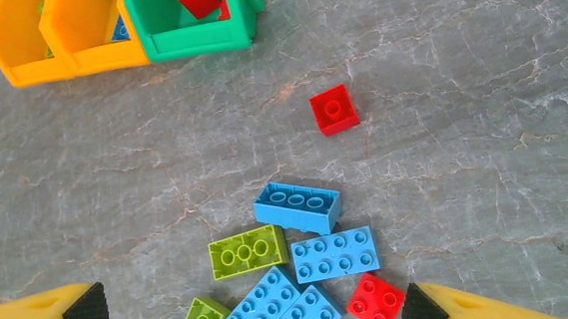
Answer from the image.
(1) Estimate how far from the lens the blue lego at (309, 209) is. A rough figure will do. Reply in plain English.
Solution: 30cm or so.
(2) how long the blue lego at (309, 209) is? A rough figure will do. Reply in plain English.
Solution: Probably 7cm.
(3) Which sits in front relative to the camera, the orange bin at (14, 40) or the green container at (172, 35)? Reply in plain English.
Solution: The green container is nearer.
